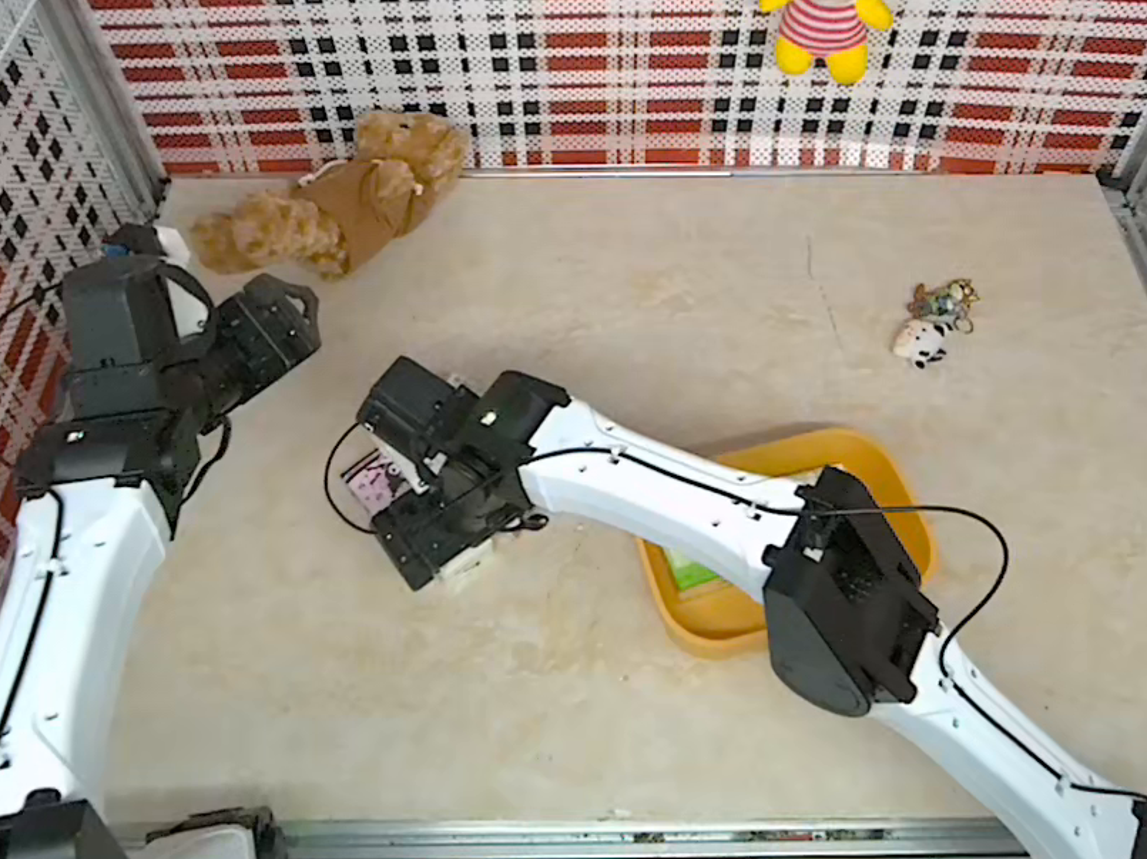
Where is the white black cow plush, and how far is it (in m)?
(924, 344), 1.064 m
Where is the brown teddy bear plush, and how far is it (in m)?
(331, 218), 1.074 m
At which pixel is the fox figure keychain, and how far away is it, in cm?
(958, 301), 110.2 cm
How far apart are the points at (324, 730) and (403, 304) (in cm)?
43.5
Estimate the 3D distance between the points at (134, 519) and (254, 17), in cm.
72.2
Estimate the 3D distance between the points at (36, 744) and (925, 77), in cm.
106.3
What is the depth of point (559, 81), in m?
1.203
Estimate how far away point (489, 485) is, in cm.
68.5
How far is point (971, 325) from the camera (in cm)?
110.2
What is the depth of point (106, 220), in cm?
120.8
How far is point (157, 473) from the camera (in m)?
0.570
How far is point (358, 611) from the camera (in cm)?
90.6
